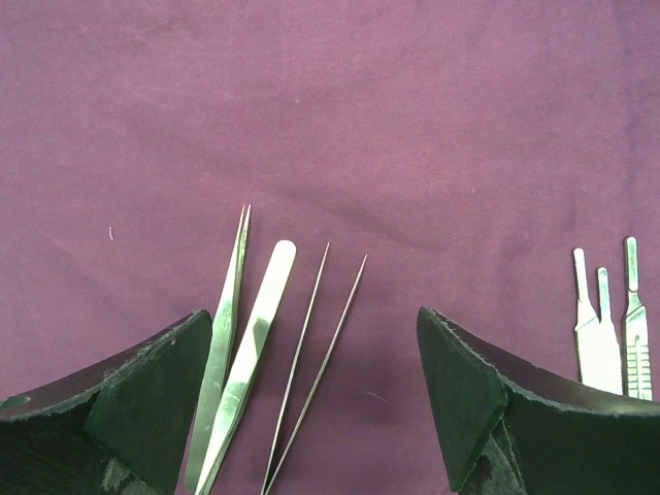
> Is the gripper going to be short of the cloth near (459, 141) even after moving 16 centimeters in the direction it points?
Nope.
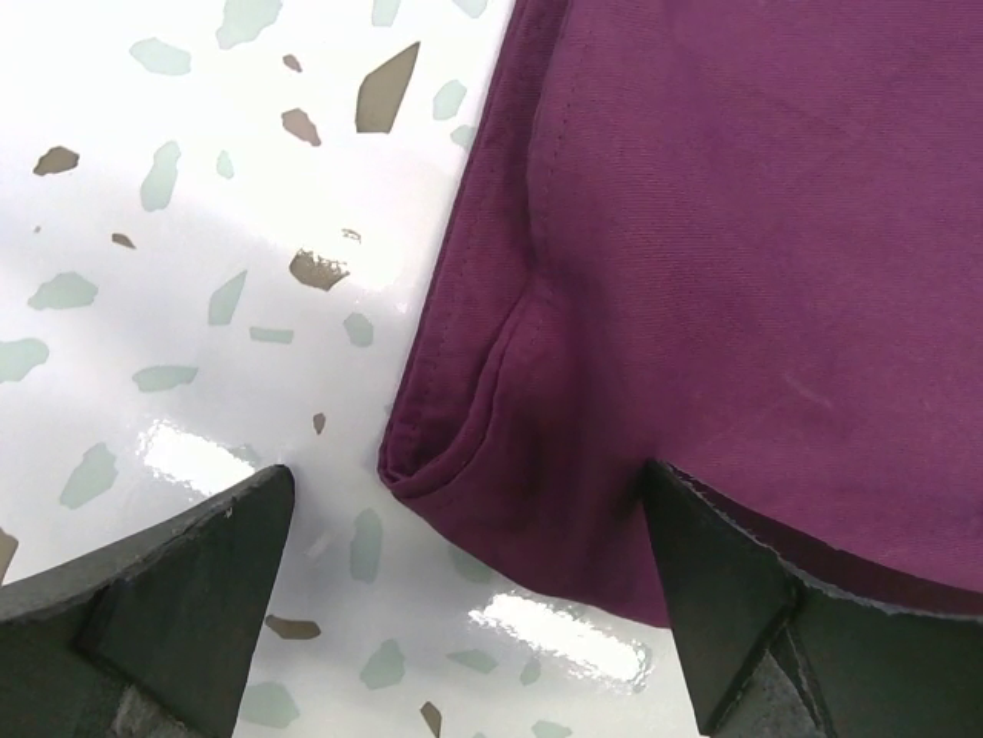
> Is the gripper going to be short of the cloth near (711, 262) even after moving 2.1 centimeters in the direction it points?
Yep.
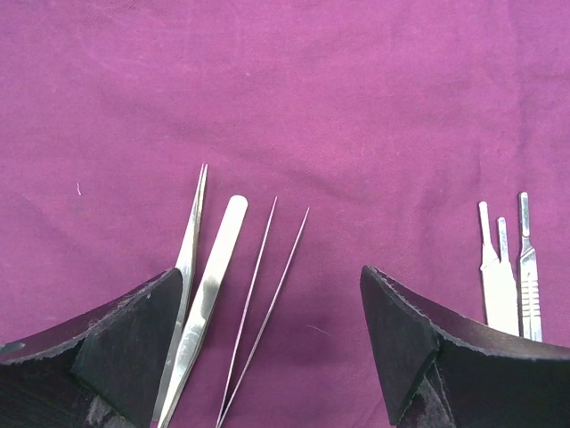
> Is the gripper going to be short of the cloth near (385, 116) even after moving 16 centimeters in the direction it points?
Nope.
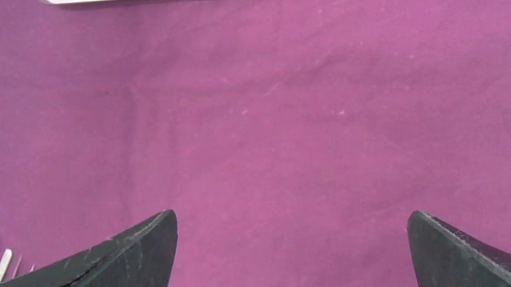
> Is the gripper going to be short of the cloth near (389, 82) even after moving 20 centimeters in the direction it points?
Nope.
